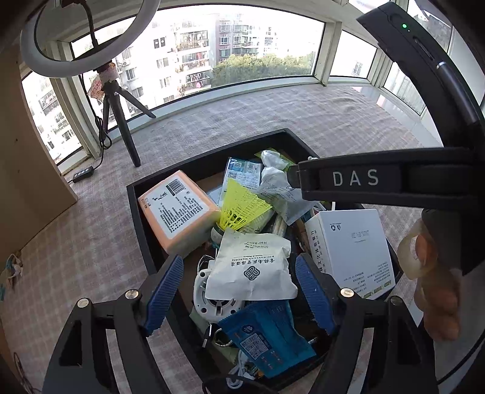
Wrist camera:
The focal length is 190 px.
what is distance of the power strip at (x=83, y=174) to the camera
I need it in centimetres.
About 31.8 cm
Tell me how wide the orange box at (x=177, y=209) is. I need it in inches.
About 3.3 in
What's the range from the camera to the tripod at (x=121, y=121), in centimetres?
About 27.6 cm
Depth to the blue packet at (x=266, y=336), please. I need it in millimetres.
About 147 mm
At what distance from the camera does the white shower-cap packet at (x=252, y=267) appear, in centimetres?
About 15.0 cm
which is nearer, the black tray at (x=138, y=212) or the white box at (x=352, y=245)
The white box
